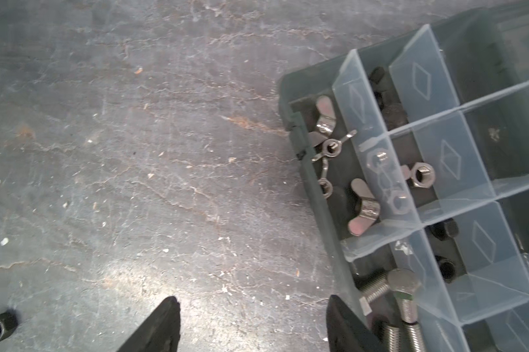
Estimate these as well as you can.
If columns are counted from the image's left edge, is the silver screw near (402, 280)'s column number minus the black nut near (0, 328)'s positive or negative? Positive.
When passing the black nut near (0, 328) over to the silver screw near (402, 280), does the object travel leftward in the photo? No.
